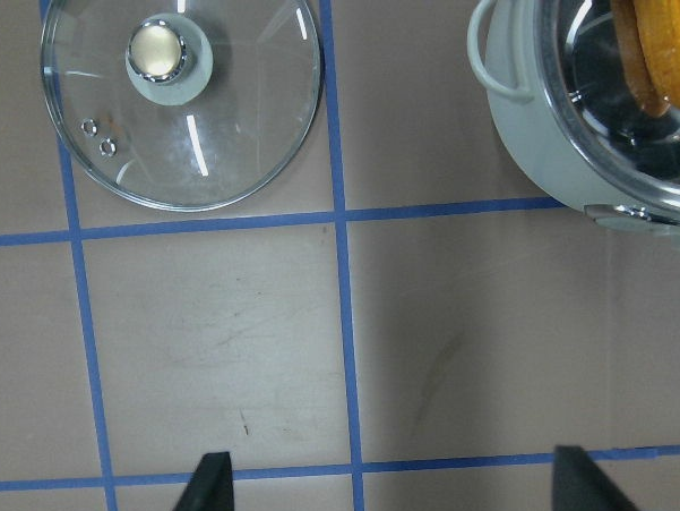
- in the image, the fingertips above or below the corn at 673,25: below
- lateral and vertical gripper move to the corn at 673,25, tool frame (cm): right 21.0; up 20.5
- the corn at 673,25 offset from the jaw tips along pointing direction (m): 0.216
